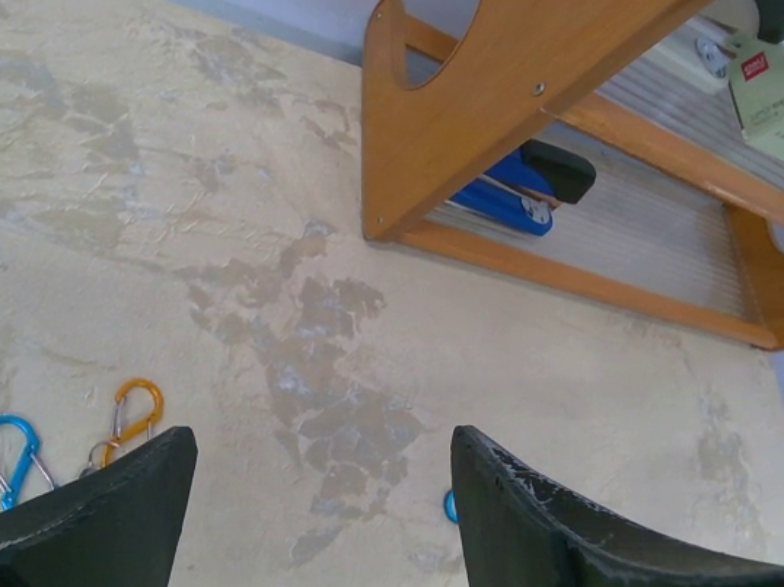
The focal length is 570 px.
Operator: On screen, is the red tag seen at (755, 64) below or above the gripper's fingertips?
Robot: The red tag seen at (755, 64) appears above the gripper's fingertips in the photo.
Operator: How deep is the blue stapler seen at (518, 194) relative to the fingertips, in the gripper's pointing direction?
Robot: The blue stapler seen at (518, 194): 29.1 centimeters.
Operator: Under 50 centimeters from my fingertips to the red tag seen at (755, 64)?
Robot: yes
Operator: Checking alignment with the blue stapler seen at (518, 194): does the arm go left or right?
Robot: right
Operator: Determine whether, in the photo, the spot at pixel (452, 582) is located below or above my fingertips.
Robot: In the photo, the spot at pixel (452, 582) is below the fingertips.
